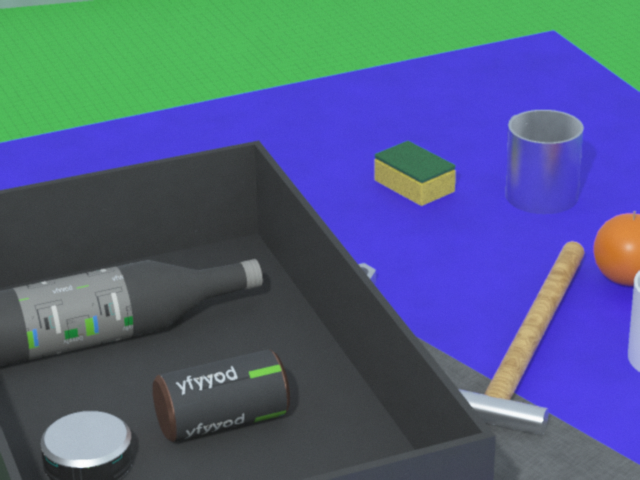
Q1. For this photo, is the point at (294, 479) or the sponge at (414, 172) closer to the camera?
A1. The point at (294, 479).

Q2. Could you estimate how far the can at (221, 395) is from the camera in cm?
A2. 167 centimeters.

Q3. The can at (221, 395) to the bottle at (108, 305), how far in cm?
A3. 20 centimeters.

Q4. How far do you reckon the point at (266, 288) is from the sponge at (414, 172) in cm?
A4. 27 centimeters.

Q5. What's the z-distance of the mug at (543, 161) from the camera in cm?
A5. 203 centimeters.

Q6. Using depth, how far is the point at (374, 371) from the point at (115, 429) in cm?
A6. 27 centimeters.

